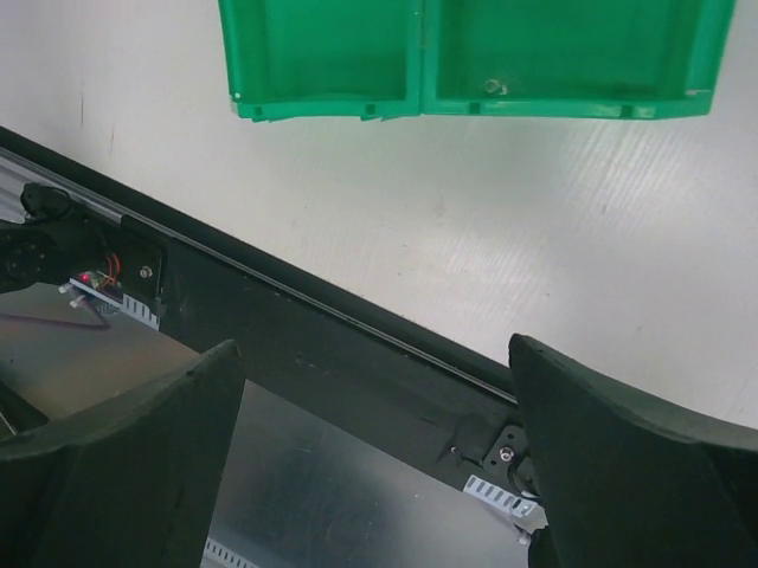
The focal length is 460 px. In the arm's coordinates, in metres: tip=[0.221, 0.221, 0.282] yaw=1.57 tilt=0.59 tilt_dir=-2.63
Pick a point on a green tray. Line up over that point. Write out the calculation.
Green tray: at (303, 58)
Where the gripper would land: (476, 199)
Offset right in the picture ≈ -0.154 m
Offset up in the picture ≈ 0.116 m
Picture right, in the arm's axes = (cos(yaw), sin(yaw)) = (cos(1.57), sin(1.57)) = (0.001, 1.000)
Picture up, in the arm's axes = (-sin(yaw), cos(yaw)) = (-1.000, 0.001)
Move = offset right × picture right + offset up × picture up = -0.154 × (0.001, 1.000) + 0.116 × (-1.000, 0.001) = (-0.116, -0.154) m
Goal = tip + move = (0.221, 0.221) + (-0.116, -0.154) = (0.105, 0.067) m
Distance to move = √((-0.116)² + (-0.154)²) = 0.193 m
Already lined up (within 0.02 m)? 0.193 ≥ 0.02, so no
